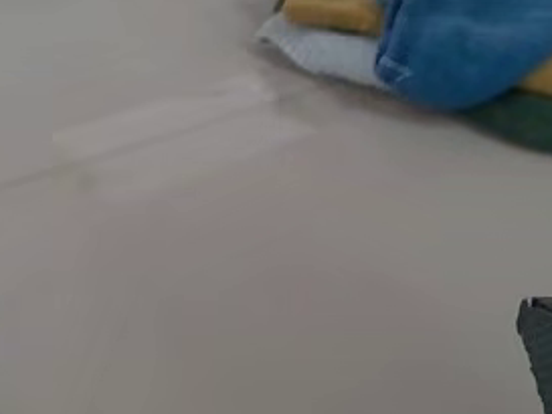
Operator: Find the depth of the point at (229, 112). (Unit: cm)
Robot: 35.4 centimeters
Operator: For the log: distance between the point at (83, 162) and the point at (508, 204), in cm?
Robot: 16.3 centimeters
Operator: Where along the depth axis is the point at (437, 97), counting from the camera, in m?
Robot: 0.354 meters
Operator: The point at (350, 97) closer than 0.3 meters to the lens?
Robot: No
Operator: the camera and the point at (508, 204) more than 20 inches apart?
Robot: No
